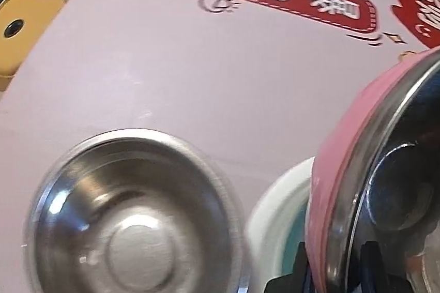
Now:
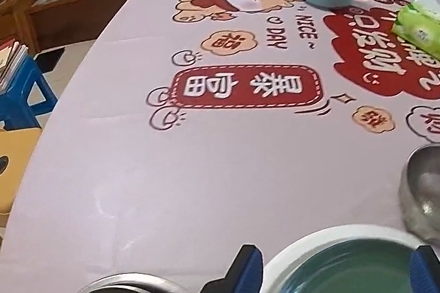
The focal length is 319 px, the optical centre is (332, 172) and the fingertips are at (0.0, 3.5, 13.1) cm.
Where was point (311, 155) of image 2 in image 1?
[356, 78]
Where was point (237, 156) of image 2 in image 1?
[284, 57]
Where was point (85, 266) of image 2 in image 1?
[93, 129]
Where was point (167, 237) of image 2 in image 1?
[193, 114]
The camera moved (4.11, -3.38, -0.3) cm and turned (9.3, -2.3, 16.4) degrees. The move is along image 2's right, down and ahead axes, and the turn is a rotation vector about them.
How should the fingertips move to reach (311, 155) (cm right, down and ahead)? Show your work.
In image 1: (356, 78)
Lens distortion: small
With the camera's turn undone = (356, 78) rotated by (-9.3, 2.3, -16.4) degrees = (348, 127)
Disparity in x = 348 - 311 = 37 px
Pixels from centre = 348 - 332 = 16 px
Depth = (focal length × move right - pixels from centre × move ahead) / disparity = (319 × 4.11 - 16 × (-0.3)) / 37 = (1311.09 - (-4.8)) / 37 = 1315.89 / 37 = 35.6 cm
Right of the camera = (x - centre x) × depth / focal length = (311 - 332) × 35.6 / 319 = -2.3 cm
Down from the camera = (y - centre y) × depth / focal length = (155 - 172) × 35.6 / 319 = -1.9 cm
Offset = (right, down, depth) - fingertips = (-2.3, -1.9, 35.6) - (0.0, 3.5, 13.1) = (-2.3, -5.4, 22.5) cm
Between the fingers? no
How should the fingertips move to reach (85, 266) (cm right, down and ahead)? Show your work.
In image 1: (93, 129)
Lens distortion: too large to triangulate
Depth by eye ≈ 22.4 cm
Right of the camera ≈ -23.4 cm
Down from the camera ≈ 9.0 cm
Offset = (right, down, depth) - fingertips = (-23.4, 9.0, 22.4) - (0.0, 3.5, 13.1) = (-23.4, 5.5, 9.3) cm
Between the fingers? no
